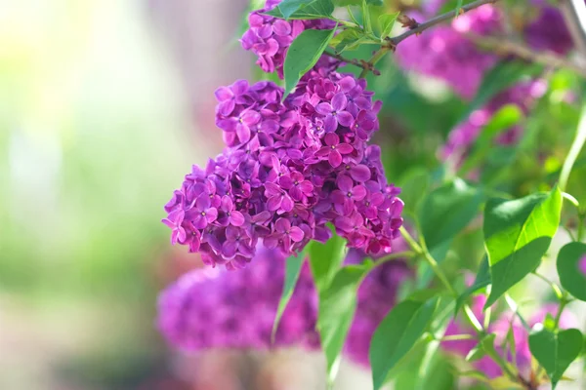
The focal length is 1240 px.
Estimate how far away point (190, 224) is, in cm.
52.8
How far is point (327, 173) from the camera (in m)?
0.536
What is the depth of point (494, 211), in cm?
56.7
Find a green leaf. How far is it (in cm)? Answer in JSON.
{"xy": [519, 237], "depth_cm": 55.0}
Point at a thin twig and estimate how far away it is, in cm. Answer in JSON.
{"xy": [354, 62], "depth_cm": 55.1}
